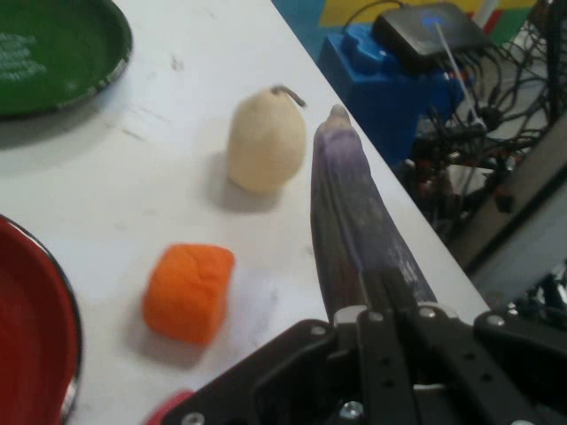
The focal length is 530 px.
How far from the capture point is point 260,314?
386mm

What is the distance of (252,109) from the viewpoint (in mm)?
401

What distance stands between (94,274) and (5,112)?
0.139 m

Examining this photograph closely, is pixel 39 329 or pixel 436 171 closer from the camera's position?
pixel 39 329

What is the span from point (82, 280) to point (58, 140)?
133 millimetres

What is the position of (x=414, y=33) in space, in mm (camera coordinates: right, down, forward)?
(248, -343, 1033)

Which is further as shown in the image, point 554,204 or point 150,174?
point 554,204

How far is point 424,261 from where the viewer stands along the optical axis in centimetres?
46.0

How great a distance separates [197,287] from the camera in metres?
0.323

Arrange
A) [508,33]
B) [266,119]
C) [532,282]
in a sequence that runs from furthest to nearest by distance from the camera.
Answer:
[508,33], [532,282], [266,119]

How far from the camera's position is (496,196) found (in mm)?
687

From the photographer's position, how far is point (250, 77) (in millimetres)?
554

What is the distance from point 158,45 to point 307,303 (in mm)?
314

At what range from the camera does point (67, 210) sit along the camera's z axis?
15.58 inches

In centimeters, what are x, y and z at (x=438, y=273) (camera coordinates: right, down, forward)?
(13.0, 5.2, 45.6)

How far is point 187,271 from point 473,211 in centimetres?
52.0

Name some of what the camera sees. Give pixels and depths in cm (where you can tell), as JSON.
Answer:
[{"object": "eggplant", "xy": [354, 212]}, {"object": "cream pear-like fruit", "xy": [266, 142], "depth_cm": 39.7}, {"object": "orange fruit", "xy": [188, 292], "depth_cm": 32.1}]

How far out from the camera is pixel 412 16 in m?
1.068
